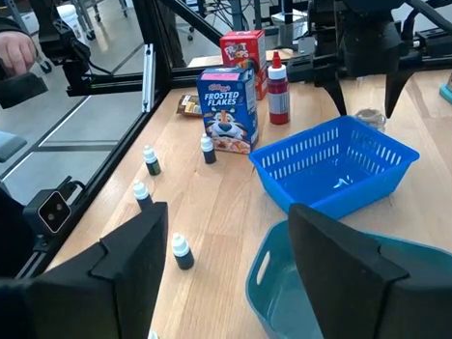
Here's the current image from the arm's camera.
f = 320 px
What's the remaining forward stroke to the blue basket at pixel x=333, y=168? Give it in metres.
0.297

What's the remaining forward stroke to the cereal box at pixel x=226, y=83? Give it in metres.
0.340

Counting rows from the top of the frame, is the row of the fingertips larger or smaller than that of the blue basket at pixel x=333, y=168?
larger

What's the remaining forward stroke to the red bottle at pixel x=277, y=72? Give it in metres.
0.401

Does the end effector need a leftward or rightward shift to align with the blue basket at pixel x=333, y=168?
right

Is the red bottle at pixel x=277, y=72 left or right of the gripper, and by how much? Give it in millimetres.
103 right

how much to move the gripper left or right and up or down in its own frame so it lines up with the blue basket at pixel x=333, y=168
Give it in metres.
0.165 right / 0.098 down

